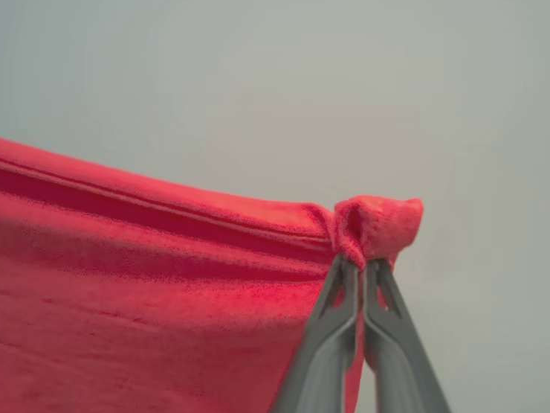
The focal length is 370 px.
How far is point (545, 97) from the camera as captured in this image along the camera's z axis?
0.917 feet

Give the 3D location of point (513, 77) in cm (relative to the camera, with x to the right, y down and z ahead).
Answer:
(20.3, -11.3, 28.5)

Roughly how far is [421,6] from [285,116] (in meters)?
0.157

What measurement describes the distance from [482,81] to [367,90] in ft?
0.335

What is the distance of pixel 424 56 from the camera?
0.308 metres

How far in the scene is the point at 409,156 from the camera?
0.340 metres

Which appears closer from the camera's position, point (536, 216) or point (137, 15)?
point (536, 216)

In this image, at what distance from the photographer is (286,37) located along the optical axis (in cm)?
34.9

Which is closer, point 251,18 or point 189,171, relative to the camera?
point 251,18

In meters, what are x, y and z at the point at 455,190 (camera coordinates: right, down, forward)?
(0.176, -0.017, 0.333)

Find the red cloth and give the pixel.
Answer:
(96,312)

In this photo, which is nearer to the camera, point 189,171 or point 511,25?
point 511,25

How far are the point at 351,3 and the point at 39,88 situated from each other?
37.1cm

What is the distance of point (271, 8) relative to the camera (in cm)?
34.6

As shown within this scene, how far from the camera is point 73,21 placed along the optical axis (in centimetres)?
42.7

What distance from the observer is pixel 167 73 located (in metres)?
0.407

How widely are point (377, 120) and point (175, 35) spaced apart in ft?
0.710

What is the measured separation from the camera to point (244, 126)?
0.396 m
